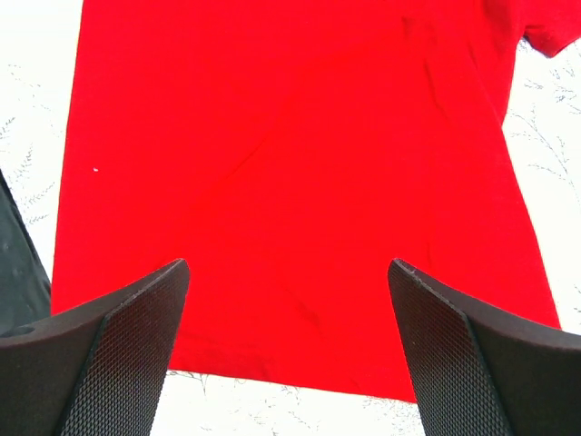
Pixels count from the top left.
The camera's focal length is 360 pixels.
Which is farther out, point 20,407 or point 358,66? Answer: point 358,66
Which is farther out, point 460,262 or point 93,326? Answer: point 460,262
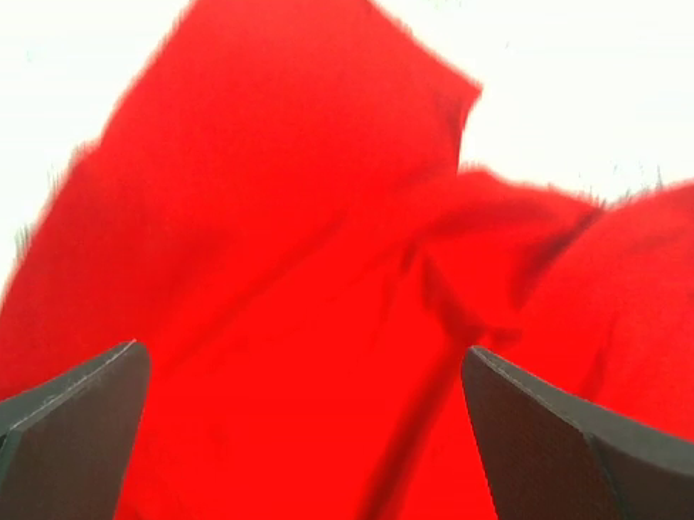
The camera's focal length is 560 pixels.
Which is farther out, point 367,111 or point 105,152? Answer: point 367,111
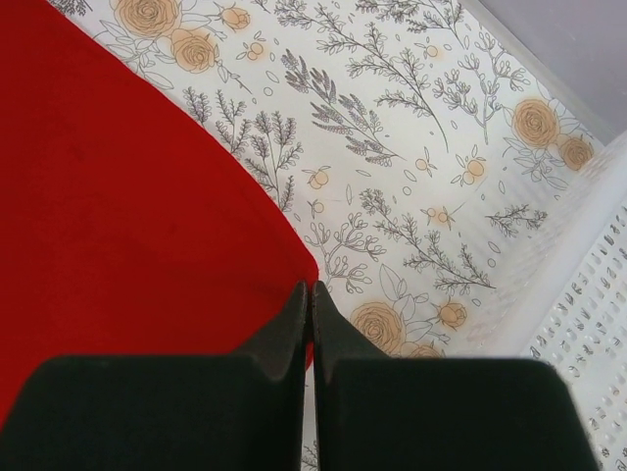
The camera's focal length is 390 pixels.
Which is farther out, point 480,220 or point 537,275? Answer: point 480,220
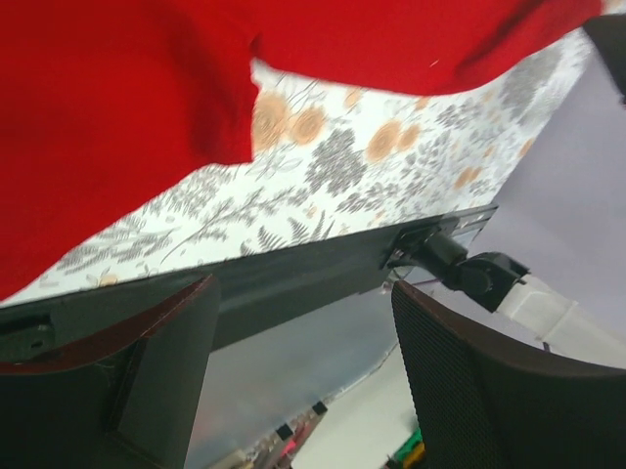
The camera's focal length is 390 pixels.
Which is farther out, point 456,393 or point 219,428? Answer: point 219,428
